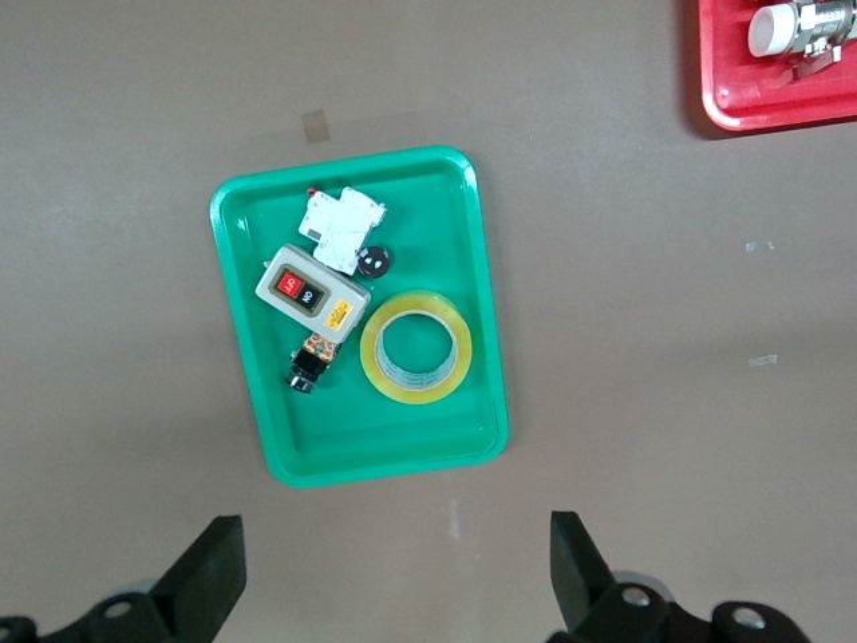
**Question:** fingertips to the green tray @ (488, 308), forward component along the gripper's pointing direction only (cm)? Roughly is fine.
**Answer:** 37

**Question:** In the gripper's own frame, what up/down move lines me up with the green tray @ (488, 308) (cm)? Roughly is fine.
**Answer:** up: 5

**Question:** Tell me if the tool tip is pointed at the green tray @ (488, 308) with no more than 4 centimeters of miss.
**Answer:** No.

